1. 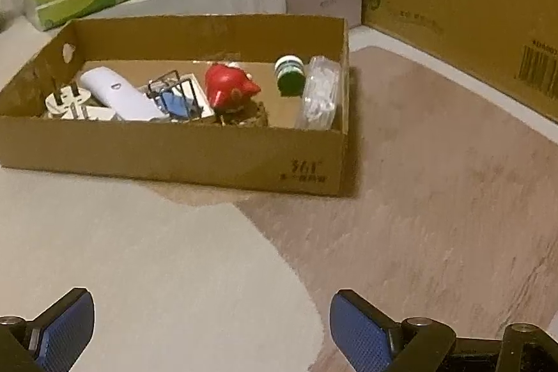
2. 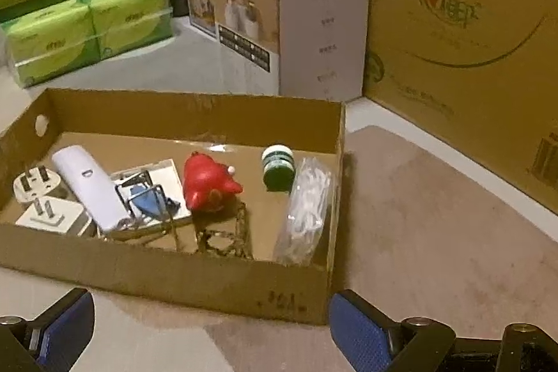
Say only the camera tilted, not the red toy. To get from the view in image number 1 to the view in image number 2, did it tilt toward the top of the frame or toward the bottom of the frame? toward the top of the frame
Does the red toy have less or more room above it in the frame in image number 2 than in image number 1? more
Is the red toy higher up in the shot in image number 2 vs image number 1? no
